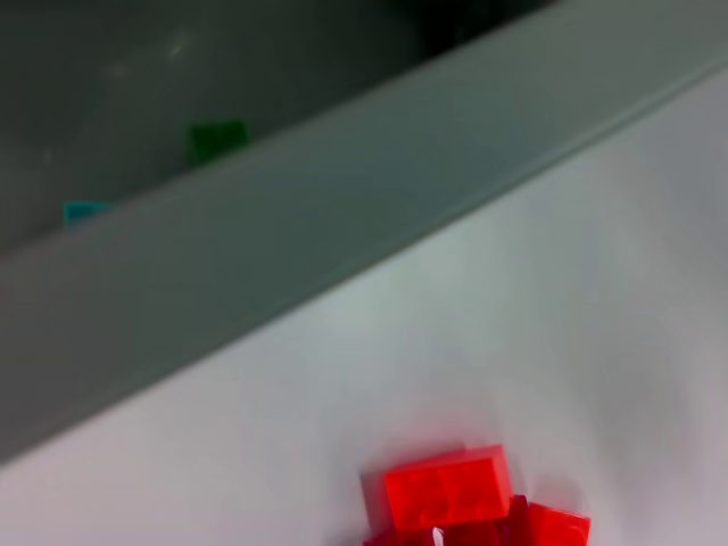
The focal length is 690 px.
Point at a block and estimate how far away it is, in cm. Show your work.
Location: (463, 486)
Edge pixels: (388, 499), (509, 479)
Apparent span = sqrt((509 - 388)^2 + (499 - 479)^2) = 123 px
True span ≈ 3.6 cm
Depth = focal length * true span / apparent span = 690 * 3.6 / 123 = 20.2 cm
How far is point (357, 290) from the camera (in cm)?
20.9
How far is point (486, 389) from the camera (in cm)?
21.5
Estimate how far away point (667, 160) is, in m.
0.24
